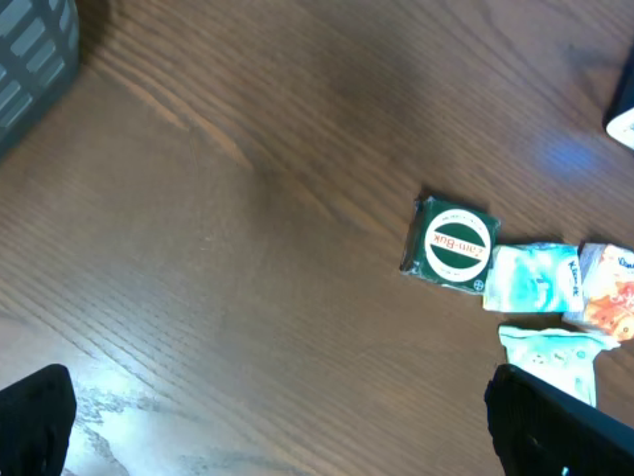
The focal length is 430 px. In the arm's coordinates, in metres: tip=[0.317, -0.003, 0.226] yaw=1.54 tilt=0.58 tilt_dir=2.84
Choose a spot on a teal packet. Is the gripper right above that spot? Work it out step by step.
Teal packet: at (532, 284)
Where the gripper would land: (221, 314)
Gap right in the image ≈ 0.238 m
Gap up in the image ≈ 0.024 m
Image right, in the arm's axes = (cos(yaw), sin(yaw)) = (cos(1.54), sin(1.54)) = (0.031, 1.000)
Image up, in the arm's axes = (-sin(yaw), cos(yaw)) = (-1.000, 0.031)
Move = gap right · image right + gap up · image up = 0.238 · (0.031, 1.000) + 0.024 · (-1.000, 0.031) = (-0.017, 0.239) m
Goal = tip + move = (0.317, -0.003) + (-0.017, 0.239) = (0.300, 0.236) m
Distance to move = √((-0.017)² + 0.239²) = 0.240 m
Lined up (within 0.02 m)? 0.240 ≥ 0.02, so no
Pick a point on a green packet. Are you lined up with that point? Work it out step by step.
Green packet: at (451, 239)
Where the gripper would land: (221, 314)
Gap right in the image ≈ 0.172 m
Gap up in the image ≈ 0.058 m
Image right, in the arm's axes = (cos(yaw), sin(yaw)) = (cos(1.54), sin(1.54)) = (0.031, 1.000)
Image up, in the arm's axes = (-sin(yaw), cos(yaw)) = (-1.000, 0.031)
Move = gap right · image right + gap up · image up = 0.172 · (0.031, 1.000) + 0.058 · (-1.000, 0.031) = (-0.053, 0.174) m
Goal = tip + move = (0.317, -0.003) + (-0.053, 0.174) = (0.264, 0.171) m
Distance to move = √((-0.053)² + 0.174²) = 0.182 m
Lined up (within 0.02 m)? 0.182 ≥ 0.02, so no
